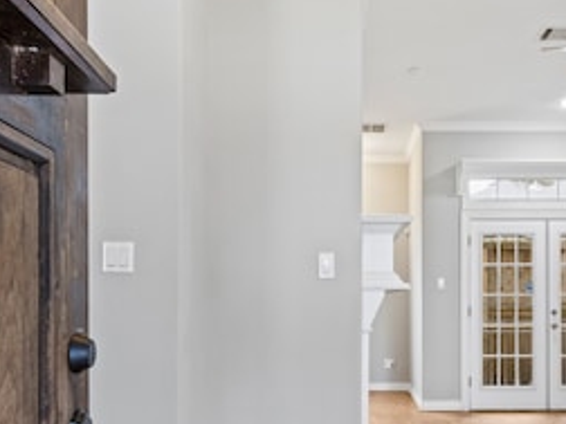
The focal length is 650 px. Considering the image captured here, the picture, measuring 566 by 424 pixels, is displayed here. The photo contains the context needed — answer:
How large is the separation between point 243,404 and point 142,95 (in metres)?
1.28

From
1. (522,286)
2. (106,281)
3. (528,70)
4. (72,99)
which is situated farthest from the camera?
(522,286)

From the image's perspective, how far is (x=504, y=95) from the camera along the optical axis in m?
5.78

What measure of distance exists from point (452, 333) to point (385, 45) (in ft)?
9.81

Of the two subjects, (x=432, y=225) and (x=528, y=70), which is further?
(x=432, y=225)

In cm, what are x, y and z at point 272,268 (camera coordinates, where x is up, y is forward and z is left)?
(-25, 279, 3)

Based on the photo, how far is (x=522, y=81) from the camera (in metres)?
5.43

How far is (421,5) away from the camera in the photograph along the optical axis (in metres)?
4.21

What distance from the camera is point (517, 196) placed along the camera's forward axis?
6.53 meters

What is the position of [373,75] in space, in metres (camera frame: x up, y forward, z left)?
(1.06, 5.35, -0.75)

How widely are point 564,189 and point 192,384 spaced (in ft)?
17.1

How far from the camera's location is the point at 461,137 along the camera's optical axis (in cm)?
665

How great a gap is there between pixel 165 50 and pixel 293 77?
2.03 ft

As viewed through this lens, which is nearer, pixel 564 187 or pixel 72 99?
pixel 72 99

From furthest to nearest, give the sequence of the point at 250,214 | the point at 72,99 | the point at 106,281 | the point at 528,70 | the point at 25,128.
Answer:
the point at 528,70 → the point at 250,214 → the point at 106,281 → the point at 72,99 → the point at 25,128

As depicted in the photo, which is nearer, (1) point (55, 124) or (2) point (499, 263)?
(1) point (55, 124)

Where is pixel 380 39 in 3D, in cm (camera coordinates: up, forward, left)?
(117, 470, -70)

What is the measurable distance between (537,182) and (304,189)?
4471 millimetres

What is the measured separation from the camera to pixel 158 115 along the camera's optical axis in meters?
2.47

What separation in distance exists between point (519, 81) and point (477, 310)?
2.24 m

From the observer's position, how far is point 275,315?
2.76m

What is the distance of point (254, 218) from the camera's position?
283 centimetres

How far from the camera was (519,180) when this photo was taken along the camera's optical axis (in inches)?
258
